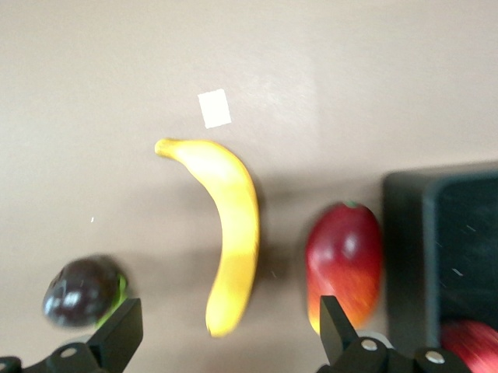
To get my fingers lined up with the dark purple fruit at pixel (82, 291), which way and how far do I move sideways, in centimeters? Reply in plain English. Answer: 13.5 centimetres to the left, approximately.
Distance from the jaw tips to the dark purple fruit at pixel (82, 291) along the approach axis, in centimeters? Reply in plain English. Answer: Approx. 8.9 centimetres.
